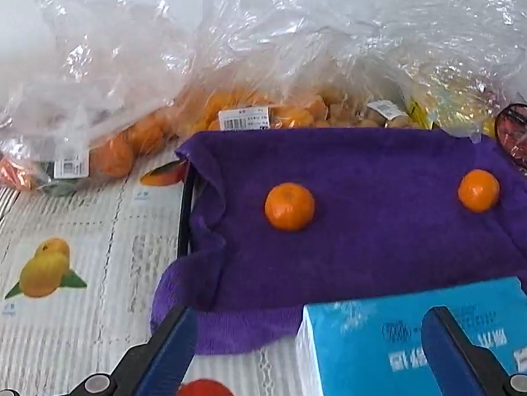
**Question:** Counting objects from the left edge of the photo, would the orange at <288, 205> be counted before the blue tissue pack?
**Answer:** yes

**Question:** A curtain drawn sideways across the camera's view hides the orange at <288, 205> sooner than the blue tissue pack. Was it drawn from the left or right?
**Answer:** left

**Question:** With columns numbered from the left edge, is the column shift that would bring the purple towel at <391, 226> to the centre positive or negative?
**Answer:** negative

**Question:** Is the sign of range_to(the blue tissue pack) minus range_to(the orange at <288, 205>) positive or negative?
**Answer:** negative

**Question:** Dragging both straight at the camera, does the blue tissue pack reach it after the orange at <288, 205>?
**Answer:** no

